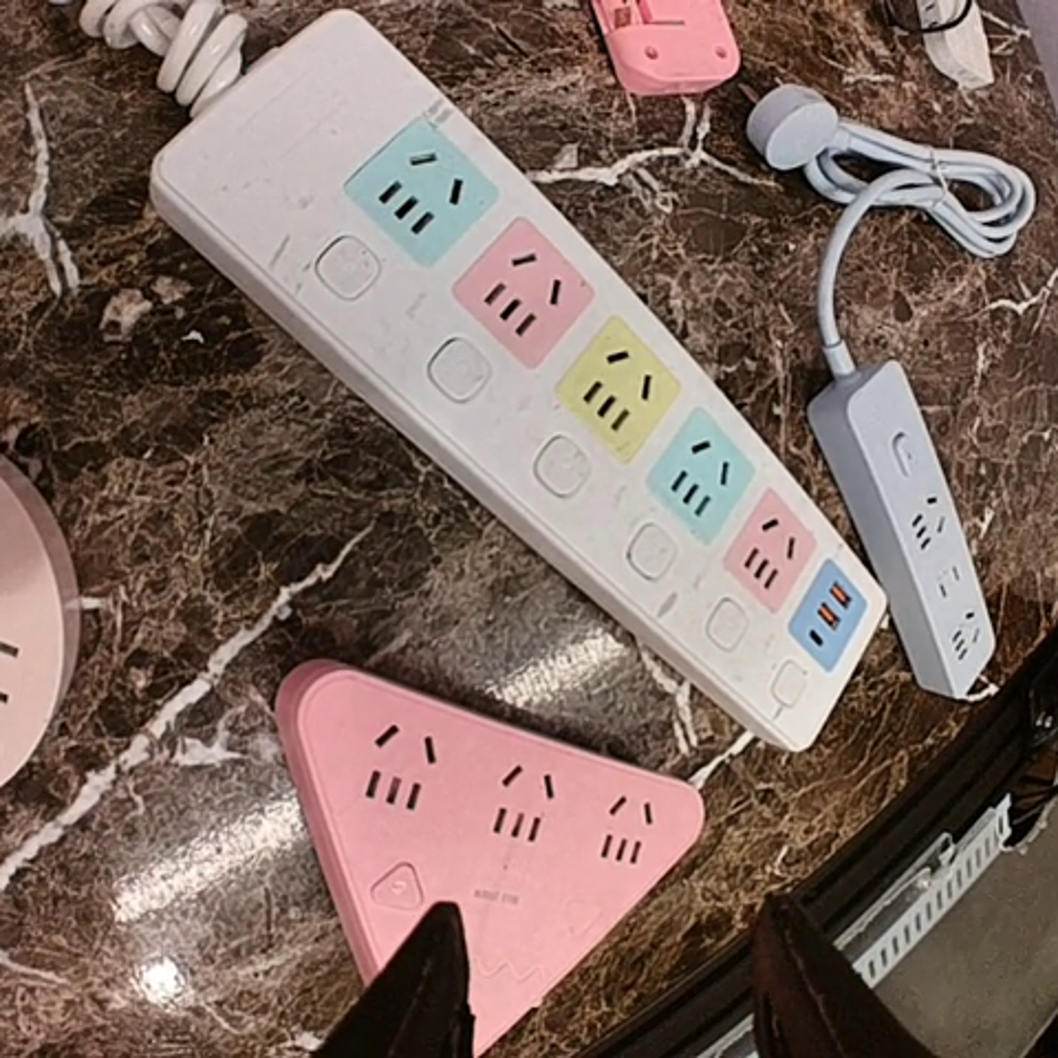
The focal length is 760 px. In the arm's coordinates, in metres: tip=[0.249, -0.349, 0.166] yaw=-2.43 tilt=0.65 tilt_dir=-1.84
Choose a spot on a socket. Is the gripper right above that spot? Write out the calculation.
Socket: pixel (523, 292)
Going straight down, the gripper lands at: (372, 708)
Gap right in the image ≈ 0.048 m
Gap up in the image ≈ 0.115 m
Image right, in the arm's axes = (cos(yaw), sin(yaw)) = (cos(-2.43), sin(-2.43)) = (-0.757, -0.653)
Image up, in the arm's axes = (-sin(yaw), cos(yaw)) = (0.653, -0.757)
Move = gap right * image right + gap up * image up = 0.048 * (-0.757, -0.653) + 0.115 * (0.653, -0.757) = (0.039, -0.118) m
New position = tip + move = (0.249, -0.349) + (0.039, -0.118) = (0.288, -0.467) m
Distance to move = sqrt(0.039^2 + (-0.118)^2) = 0.124 m
Lined up (within 0.02 m)? 0.124 >= 0.02, so no
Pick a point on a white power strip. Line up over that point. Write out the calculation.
White power strip: pixel (338, 188)
Going straight down, the gripper lands at: (372, 708)
Gap right in the image ≈ -0.007 m
Gap up in the image ≈ 0.141 m
Image right, in the arm's axes = (cos(yaw), sin(yaw)) = (cos(-2.43), sin(-2.43)) = (-0.757, -0.653)
Image up, in the arm's axes = (-sin(yaw), cos(yaw)) = (0.653, -0.757)
Move = gap right * image right + gap up * image up = -0.007 * (-0.757, -0.653) + 0.141 * (0.653, -0.757) = (0.097, -0.102) m
New position = tip + move = (0.249, -0.349) + (0.097, -0.102) = (0.346, -0.451) m
Distance to move = sqrt(0.097^2 + (-0.102)^2) = 0.141 m
Already lined up (within 0.02 m)? 0.141 >= 0.02, so no
